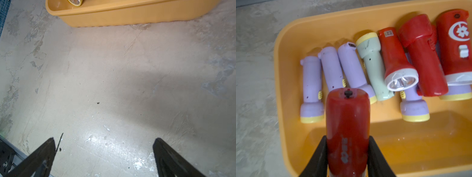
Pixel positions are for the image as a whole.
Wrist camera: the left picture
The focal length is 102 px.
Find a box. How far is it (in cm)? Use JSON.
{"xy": [118, 15], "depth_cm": 20.0}
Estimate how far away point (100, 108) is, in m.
0.226
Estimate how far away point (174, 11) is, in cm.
16.9
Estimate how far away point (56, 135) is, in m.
0.264
